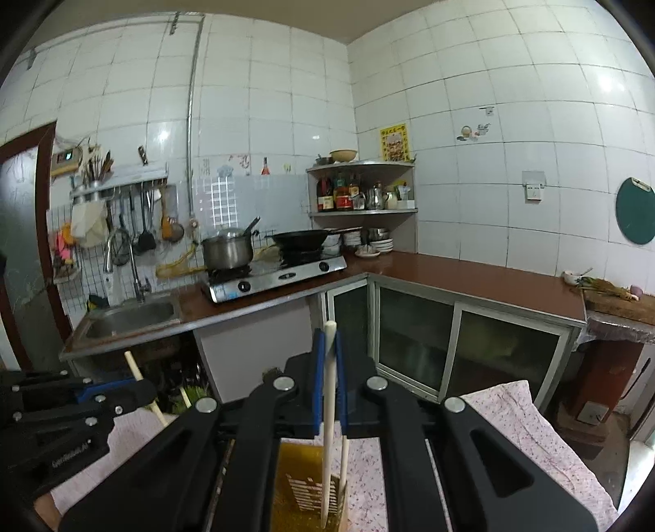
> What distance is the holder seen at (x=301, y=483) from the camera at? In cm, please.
19.3
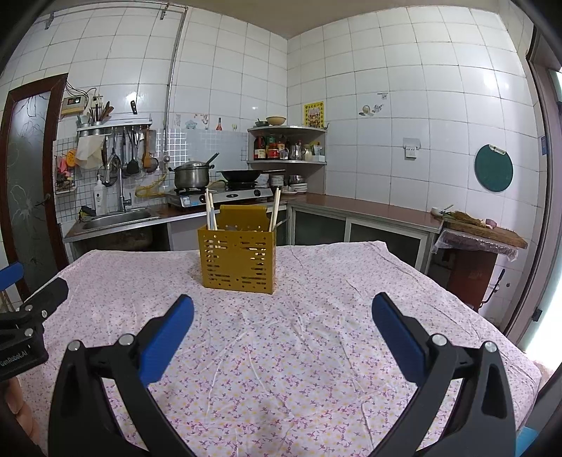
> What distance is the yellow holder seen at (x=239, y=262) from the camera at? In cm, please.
42.2
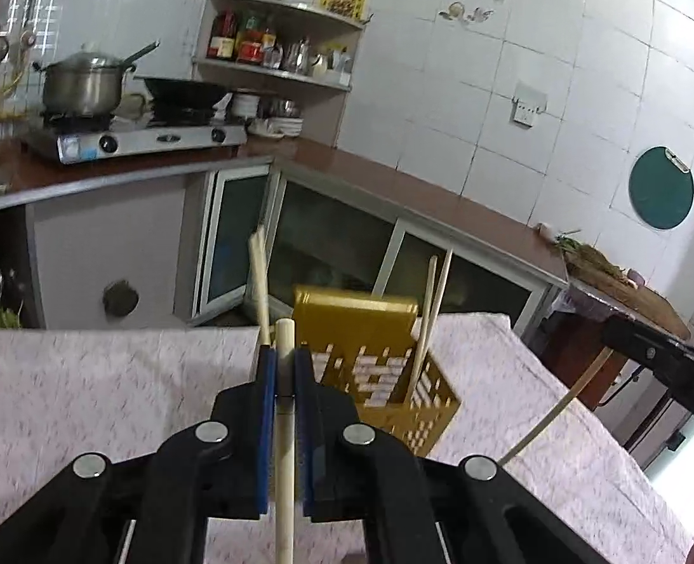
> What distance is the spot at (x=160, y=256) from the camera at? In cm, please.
119.8
